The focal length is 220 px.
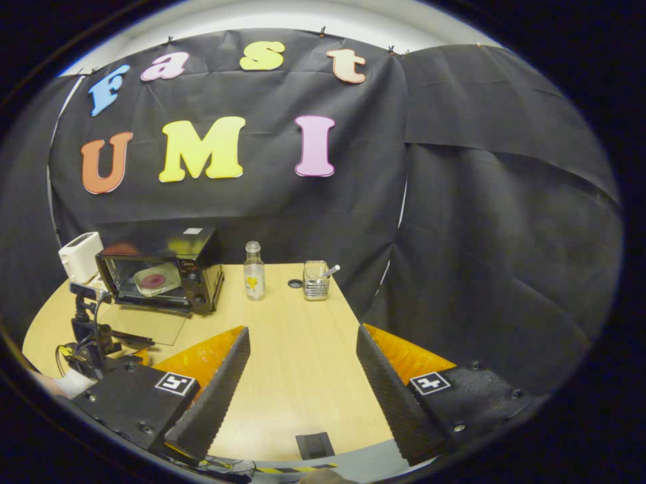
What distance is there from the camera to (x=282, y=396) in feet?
0.959

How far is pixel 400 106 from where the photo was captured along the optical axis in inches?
29.89

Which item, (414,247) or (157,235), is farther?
(414,247)

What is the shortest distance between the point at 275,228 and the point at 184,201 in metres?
0.386

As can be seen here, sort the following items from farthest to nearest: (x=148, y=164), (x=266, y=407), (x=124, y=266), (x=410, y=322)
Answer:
(x=410, y=322), (x=148, y=164), (x=124, y=266), (x=266, y=407)

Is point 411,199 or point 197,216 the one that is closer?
point 197,216

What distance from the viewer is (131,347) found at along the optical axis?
0.917 feet

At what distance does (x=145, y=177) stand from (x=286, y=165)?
569mm

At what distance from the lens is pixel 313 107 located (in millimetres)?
697

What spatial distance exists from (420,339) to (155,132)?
1.475 meters

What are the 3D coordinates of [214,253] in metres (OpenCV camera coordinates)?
(-0.314, 0.036, 0.565)

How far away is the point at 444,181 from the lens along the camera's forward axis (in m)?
0.690

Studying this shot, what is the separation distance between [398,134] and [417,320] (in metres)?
0.934

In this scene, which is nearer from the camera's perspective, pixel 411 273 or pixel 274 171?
pixel 274 171

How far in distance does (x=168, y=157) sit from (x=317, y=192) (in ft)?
2.031

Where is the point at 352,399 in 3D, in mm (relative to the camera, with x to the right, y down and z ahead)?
(68, 334, 296)

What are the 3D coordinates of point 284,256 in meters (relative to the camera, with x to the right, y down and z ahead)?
(-0.159, 0.068, 0.871)

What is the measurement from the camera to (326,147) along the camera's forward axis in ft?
2.503

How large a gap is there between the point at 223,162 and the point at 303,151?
306mm

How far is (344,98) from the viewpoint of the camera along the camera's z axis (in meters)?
0.703

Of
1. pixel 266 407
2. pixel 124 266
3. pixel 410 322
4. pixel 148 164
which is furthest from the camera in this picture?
pixel 410 322

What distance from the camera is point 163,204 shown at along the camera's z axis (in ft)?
2.137

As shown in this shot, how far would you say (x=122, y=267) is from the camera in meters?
0.430
